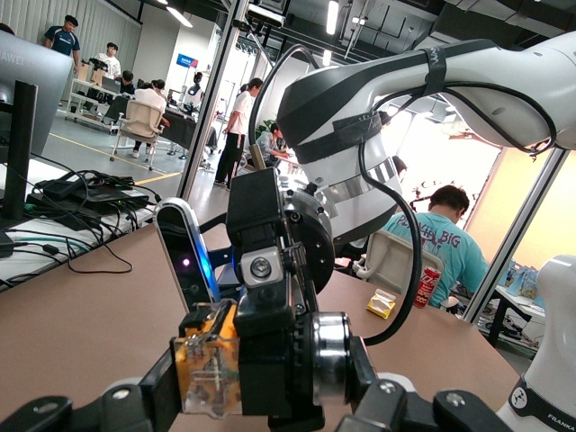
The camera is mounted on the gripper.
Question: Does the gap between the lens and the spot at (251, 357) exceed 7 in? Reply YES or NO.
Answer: NO

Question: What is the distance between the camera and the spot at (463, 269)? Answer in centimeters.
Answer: 172.5 cm

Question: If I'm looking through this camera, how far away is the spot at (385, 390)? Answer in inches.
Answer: 4.3 in

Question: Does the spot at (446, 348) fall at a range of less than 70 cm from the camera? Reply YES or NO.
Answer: NO

